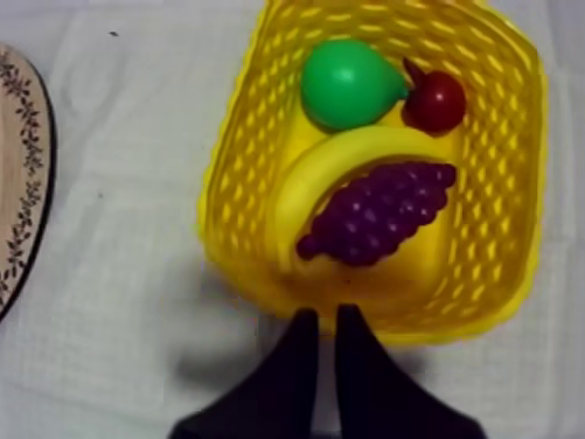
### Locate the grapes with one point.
x=378, y=211

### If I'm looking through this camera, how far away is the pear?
Its depth is about 28.8 centimetres.

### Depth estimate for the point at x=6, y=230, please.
I'd estimate 31.1 centimetres.

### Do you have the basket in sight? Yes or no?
yes

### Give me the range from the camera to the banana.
The banana sits about 29.8 centimetres away.

